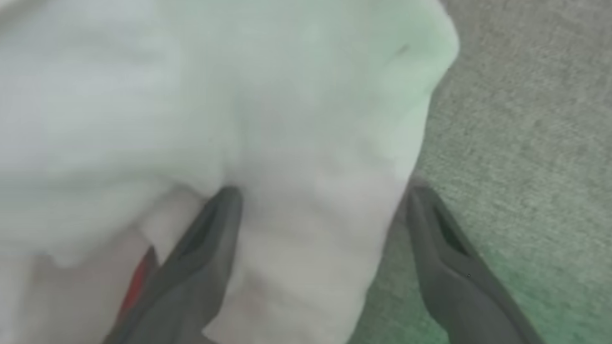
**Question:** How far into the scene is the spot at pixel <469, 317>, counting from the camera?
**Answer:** 74 mm.

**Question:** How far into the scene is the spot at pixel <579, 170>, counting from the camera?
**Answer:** 102 mm.

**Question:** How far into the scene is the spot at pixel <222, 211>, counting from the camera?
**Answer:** 94 mm.

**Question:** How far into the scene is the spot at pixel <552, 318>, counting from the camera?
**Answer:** 99 mm.

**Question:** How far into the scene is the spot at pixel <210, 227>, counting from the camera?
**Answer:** 91 mm.

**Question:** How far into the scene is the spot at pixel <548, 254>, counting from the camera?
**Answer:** 100 mm.

